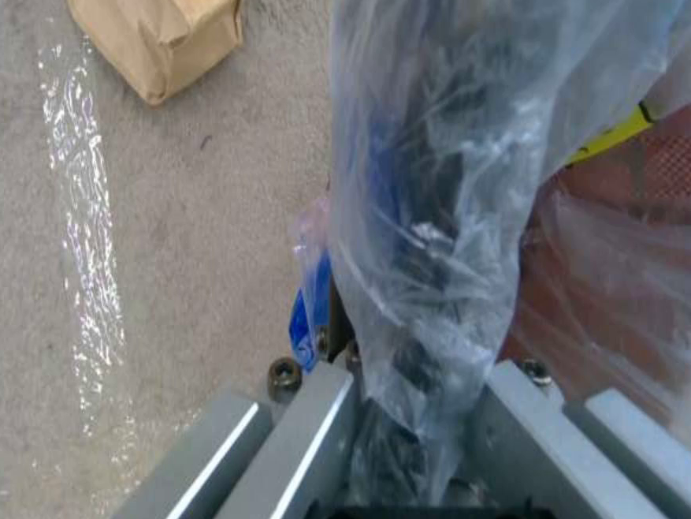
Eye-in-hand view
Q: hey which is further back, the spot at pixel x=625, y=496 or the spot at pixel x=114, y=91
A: spot at pixel x=114, y=91
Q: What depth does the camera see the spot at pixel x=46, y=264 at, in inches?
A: 13.0
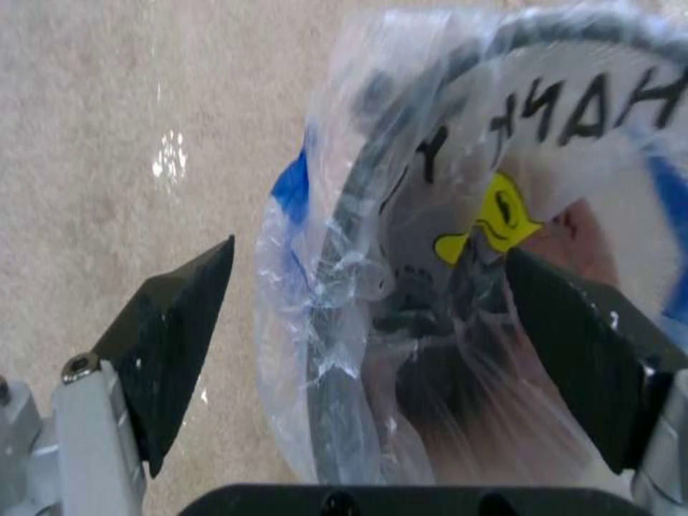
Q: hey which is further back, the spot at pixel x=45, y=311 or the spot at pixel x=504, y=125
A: spot at pixel x=45, y=311
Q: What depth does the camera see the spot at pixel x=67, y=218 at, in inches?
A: 15.7
